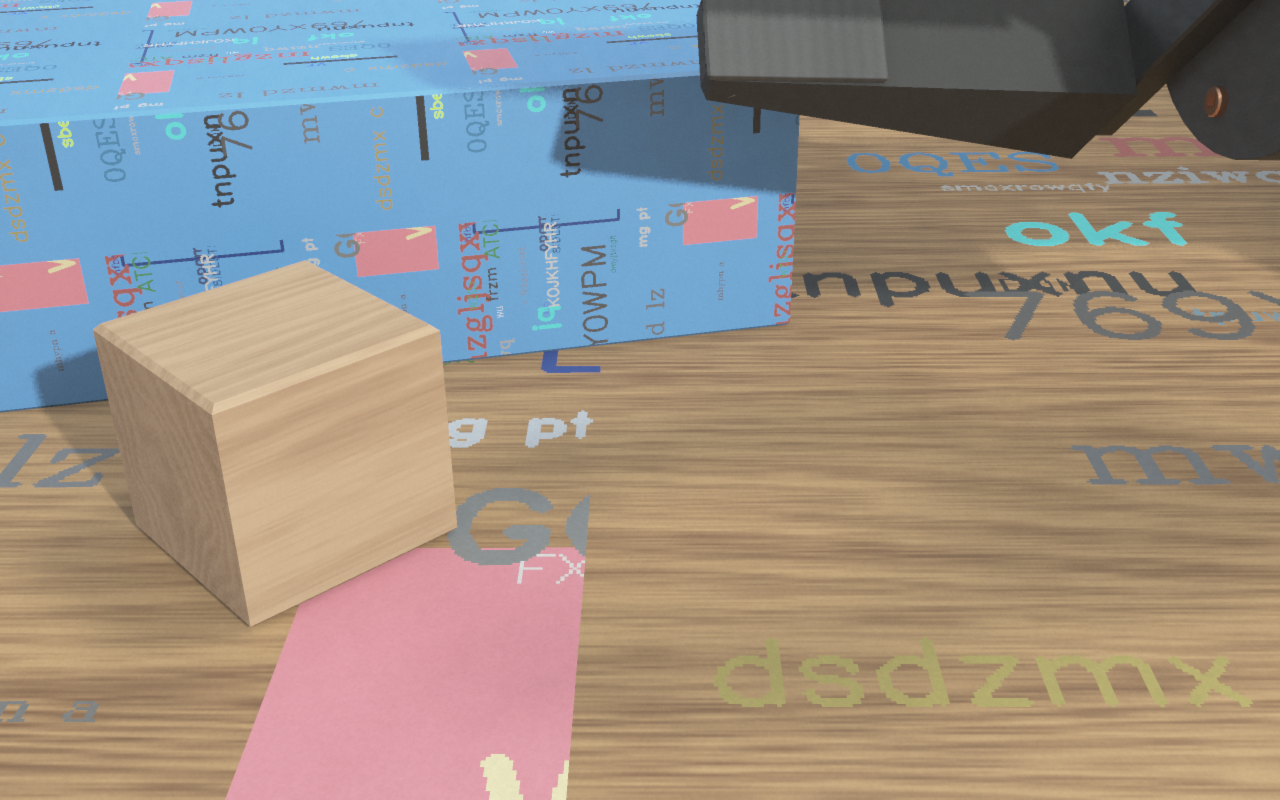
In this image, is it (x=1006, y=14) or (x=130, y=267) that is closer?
(x=1006, y=14)

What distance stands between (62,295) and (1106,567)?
202 millimetres

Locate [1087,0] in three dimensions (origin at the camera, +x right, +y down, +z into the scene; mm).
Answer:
(78, -70, 236)

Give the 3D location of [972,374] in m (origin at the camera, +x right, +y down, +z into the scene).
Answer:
(0.070, -0.005, 0.287)

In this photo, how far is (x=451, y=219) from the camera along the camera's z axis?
0.913 feet

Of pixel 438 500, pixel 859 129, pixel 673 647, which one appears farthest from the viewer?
pixel 859 129

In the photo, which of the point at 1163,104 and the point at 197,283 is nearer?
the point at 197,283

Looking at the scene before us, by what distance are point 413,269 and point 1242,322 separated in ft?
0.611

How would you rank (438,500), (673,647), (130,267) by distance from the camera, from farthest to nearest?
(130,267) → (438,500) → (673,647)

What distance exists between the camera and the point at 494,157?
274 millimetres

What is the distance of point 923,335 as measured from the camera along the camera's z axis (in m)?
0.304

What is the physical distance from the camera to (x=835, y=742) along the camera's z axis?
189mm

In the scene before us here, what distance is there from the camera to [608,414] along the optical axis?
0.895 feet

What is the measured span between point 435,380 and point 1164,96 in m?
0.344

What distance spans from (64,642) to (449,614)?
5.9 centimetres

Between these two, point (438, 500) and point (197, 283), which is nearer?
point (438, 500)

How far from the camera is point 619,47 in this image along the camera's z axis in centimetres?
29.4

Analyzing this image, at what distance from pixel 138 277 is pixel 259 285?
51 mm

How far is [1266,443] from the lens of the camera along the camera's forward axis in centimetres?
26.0

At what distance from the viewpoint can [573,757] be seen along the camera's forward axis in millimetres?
187

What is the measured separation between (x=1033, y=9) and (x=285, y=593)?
0.160 m

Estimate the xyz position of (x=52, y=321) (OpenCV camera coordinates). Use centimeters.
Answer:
(-11.7, -1.6, 26.9)

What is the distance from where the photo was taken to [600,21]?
12.43 inches
